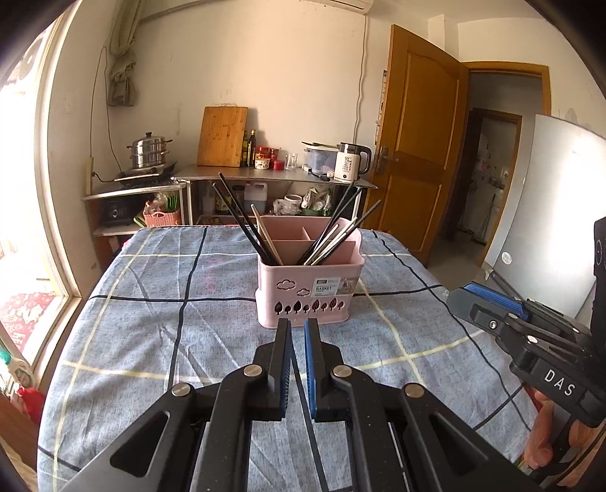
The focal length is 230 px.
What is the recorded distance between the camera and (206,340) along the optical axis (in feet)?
0.978

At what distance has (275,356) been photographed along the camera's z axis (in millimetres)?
89

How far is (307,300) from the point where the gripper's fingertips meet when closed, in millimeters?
204

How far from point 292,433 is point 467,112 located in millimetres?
2212

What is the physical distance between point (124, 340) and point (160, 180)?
1.142 metres

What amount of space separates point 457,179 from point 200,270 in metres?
3.273

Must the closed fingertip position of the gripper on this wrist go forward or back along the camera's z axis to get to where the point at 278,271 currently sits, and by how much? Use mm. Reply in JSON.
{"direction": "forward", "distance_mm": 162}

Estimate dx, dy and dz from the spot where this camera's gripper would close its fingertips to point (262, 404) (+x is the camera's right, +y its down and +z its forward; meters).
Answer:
(-0.013, 0.013, -0.063)

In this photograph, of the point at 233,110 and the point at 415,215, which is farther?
the point at 415,215

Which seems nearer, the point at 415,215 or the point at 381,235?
the point at 381,235

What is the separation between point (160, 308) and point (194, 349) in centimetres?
11.1

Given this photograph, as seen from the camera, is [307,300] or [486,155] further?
[486,155]

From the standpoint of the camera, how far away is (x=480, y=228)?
9.861ft

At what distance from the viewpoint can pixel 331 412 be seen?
6.6 centimetres

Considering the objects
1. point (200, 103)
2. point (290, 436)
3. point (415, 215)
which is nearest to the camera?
point (290, 436)

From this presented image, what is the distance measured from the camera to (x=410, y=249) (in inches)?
71.60

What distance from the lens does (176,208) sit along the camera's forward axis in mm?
1188

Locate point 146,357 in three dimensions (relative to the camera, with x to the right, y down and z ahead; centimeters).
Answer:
(-21.1, 12.6, 25.0)

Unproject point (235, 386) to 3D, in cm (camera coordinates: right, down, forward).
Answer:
(-2.2, 4.2, 7.0)

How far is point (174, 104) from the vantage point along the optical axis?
3.831 feet

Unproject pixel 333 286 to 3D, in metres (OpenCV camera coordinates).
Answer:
(0.048, 0.031, 0.330)

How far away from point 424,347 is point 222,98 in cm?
174.8

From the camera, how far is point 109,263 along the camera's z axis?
127.9 cm

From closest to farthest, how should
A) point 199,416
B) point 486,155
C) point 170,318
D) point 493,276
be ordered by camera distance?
point 199,416, point 170,318, point 493,276, point 486,155

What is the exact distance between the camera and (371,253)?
59.0cm

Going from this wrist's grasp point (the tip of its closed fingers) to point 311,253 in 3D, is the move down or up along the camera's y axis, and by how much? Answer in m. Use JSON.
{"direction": "up", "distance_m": 0.052}

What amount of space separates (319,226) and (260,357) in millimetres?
302
